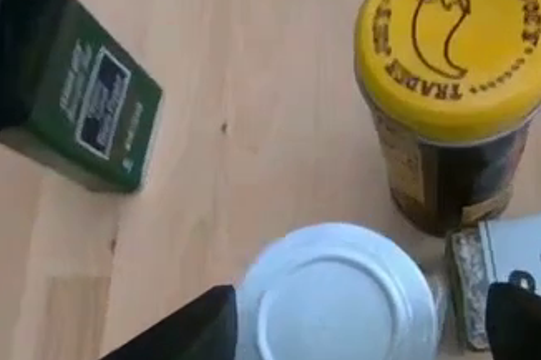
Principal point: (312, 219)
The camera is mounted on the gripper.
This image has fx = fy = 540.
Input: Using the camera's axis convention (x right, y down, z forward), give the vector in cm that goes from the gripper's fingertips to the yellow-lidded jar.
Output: (2.3, -4.9, 1.1)
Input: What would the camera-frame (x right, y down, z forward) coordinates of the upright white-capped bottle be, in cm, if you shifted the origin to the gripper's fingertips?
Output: (-0.4, 0.6, 0.5)
